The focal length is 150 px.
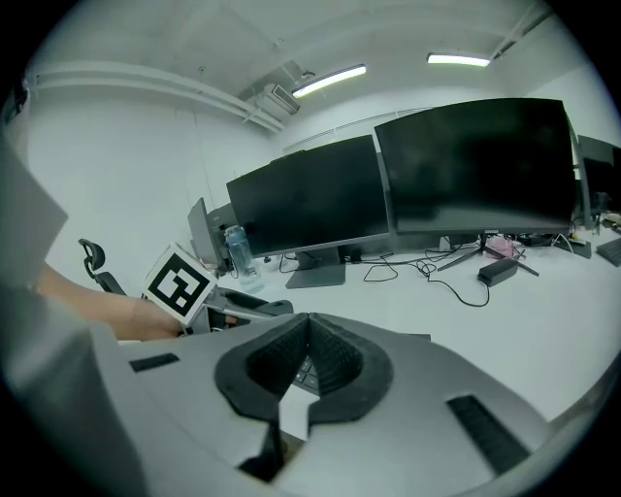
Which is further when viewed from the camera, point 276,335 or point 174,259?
point 174,259

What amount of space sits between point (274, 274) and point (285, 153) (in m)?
3.090

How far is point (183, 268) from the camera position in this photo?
0.411ft

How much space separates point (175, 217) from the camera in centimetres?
125.8

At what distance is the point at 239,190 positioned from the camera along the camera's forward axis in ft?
1.634

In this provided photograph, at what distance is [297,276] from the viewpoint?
0.566 meters

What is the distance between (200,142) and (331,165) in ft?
7.388

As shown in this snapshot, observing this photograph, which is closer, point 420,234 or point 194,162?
point 420,234

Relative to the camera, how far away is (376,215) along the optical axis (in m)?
0.425

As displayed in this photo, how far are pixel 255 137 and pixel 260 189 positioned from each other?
2.956 meters

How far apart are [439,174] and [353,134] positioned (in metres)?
2.722

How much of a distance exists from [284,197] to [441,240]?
0.590m

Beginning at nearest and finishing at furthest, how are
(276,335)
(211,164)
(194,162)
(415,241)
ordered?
(276,335)
(415,241)
(194,162)
(211,164)

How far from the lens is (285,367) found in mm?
77

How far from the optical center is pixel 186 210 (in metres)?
1.382

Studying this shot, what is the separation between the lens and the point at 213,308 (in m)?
0.144

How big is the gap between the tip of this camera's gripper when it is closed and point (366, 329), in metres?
0.050

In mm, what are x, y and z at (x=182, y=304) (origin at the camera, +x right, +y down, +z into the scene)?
(-133, 63, 118)

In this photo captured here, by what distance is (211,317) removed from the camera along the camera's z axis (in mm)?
149

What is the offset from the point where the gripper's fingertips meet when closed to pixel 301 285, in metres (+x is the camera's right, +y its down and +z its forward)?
(-0.023, 0.091, 0.383)

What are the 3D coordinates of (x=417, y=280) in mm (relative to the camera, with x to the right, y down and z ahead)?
(308, 103, 357)

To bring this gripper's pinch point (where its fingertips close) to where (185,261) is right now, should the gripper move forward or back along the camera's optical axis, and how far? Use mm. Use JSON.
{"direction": "forward", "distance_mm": 21}

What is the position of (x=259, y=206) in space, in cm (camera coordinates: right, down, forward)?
(-18.0, -13.5, 49.9)

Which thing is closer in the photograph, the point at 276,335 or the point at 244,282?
the point at 276,335

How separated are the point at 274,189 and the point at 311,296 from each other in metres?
0.367

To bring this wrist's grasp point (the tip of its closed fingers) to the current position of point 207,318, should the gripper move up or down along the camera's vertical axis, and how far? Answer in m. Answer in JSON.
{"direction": "down", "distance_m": 0.033}

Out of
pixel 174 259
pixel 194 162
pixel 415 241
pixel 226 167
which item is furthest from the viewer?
pixel 226 167
